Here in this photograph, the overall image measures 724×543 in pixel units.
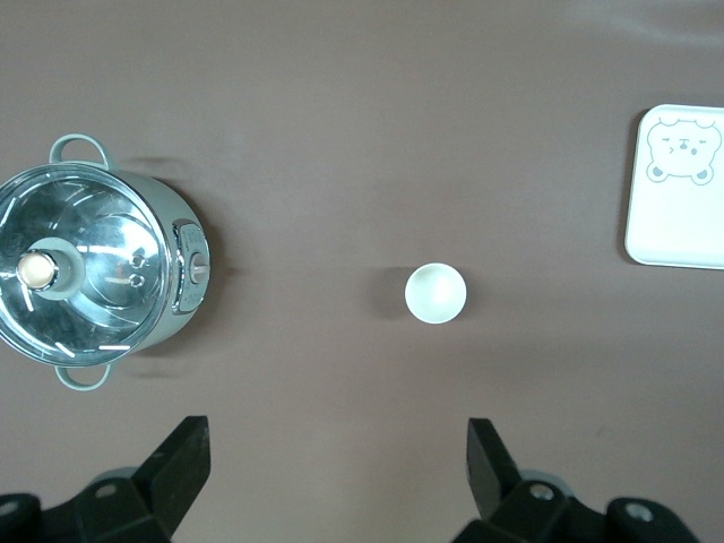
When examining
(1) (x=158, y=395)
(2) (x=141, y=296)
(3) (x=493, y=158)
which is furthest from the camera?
(1) (x=158, y=395)

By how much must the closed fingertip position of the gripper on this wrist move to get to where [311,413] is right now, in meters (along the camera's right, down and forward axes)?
(-0.071, 0.144, 0.495)

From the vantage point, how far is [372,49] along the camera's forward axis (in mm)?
610

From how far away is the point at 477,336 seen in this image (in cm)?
64.3

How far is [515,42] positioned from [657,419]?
1.922 feet

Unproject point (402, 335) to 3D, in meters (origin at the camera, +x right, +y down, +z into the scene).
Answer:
(0.054, 0.087, 0.645)

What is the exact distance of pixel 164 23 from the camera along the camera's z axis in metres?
0.613

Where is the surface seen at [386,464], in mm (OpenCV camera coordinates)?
(31, 285, 663)

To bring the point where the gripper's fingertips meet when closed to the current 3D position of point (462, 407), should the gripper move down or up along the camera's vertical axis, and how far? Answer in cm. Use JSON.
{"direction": "down", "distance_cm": 13.4}

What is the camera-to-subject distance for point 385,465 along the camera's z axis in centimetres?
66.3

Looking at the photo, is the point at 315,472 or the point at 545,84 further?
the point at 315,472

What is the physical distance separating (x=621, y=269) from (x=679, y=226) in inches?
3.76

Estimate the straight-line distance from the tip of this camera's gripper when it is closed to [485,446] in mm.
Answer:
60

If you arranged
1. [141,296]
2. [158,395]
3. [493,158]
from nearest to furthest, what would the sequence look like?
[141,296]
[493,158]
[158,395]

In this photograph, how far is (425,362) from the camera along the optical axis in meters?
0.648

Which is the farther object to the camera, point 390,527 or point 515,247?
point 390,527

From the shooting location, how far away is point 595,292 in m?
0.633

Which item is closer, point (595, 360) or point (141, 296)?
point (141, 296)

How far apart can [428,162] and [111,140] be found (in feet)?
1.501

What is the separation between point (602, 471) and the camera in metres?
0.656

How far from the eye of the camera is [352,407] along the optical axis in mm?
657

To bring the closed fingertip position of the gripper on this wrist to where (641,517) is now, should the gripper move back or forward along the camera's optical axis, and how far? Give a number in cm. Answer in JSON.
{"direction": "back", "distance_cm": 7.2}

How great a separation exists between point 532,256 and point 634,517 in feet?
1.882

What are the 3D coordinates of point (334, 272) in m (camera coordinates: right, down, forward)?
(-0.046, -0.006, 0.639)

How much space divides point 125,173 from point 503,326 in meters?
0.546

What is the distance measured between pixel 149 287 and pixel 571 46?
662mm

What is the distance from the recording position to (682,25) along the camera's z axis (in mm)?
598
